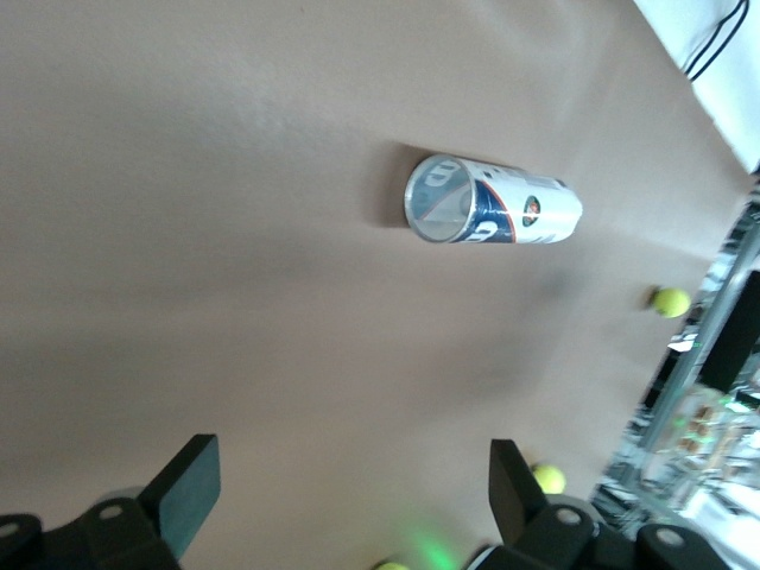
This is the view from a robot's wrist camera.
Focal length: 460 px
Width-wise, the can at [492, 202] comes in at 7 centimetres.
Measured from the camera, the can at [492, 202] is 39 centimetres away.
